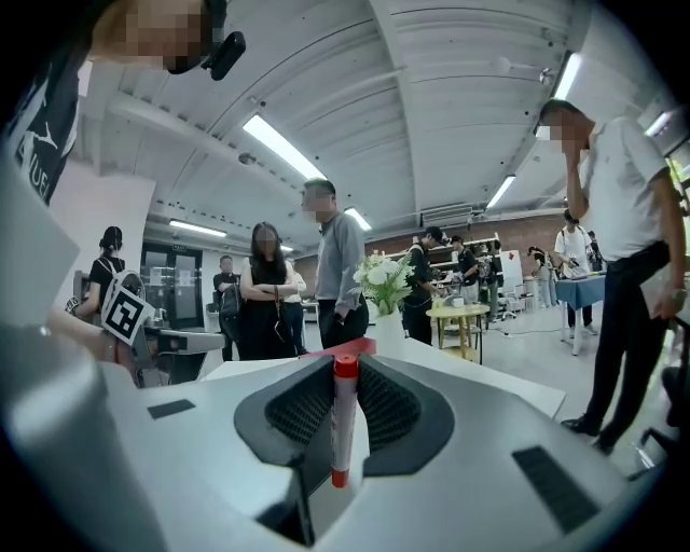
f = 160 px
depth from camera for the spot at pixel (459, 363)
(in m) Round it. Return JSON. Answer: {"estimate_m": 0.38}
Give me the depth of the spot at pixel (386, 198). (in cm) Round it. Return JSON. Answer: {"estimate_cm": 316}
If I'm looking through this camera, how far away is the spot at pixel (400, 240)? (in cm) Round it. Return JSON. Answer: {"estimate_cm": 438}
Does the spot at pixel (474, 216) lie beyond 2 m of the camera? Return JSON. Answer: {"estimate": true}
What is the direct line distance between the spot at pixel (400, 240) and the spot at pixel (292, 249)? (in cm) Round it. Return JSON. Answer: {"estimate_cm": 313}
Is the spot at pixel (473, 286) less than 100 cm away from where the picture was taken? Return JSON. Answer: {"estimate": false}
